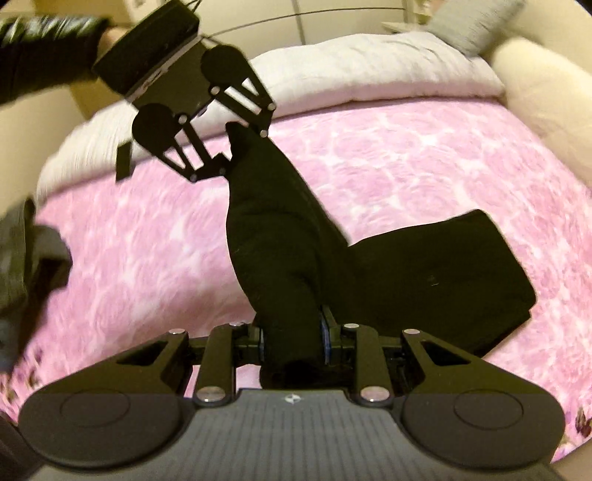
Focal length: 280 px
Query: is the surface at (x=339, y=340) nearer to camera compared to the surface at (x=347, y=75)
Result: yes
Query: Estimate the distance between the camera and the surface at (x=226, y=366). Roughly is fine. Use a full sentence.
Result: Measured from the camera, the surface at (x=226, y=366) is 7 cm away.
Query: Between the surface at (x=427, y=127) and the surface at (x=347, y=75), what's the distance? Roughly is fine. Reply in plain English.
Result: Straight-line distance, the surface at (x=427, y=127) to the surface at (x=347, y=75): 30 cm.
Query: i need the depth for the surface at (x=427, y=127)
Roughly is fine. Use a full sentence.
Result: The z-distance from the camera to the surface at (x=427, y=127) is 70 cm.
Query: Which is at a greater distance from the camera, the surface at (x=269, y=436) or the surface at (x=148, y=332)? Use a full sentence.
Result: Measured from the camera, the farther of the surface at (x=269, y=436) and the surface at (x=148, y=332) is the surface at (x=148, y=332).
